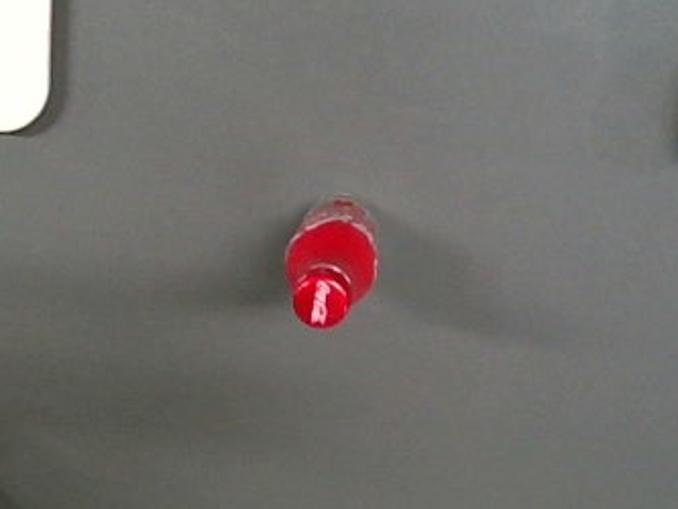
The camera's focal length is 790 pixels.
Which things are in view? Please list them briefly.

A red-capped bottle-like object, a white rounded-corner object, and a grey surface.

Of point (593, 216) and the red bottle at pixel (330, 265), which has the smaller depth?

The red bottle at pixel (330, 265)

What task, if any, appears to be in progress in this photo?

Possibly approaching an object from above.

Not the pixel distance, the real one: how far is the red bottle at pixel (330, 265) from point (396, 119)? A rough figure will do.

Around 181 mm

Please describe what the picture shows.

The picture shows a top-down view of a red, bottle-like object with a glossy cap on a plain grey surface, with part of a white object with a rounded corner at the upper left.

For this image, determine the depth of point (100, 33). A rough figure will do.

Around 534 mm

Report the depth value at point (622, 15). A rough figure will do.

Around 516 mm

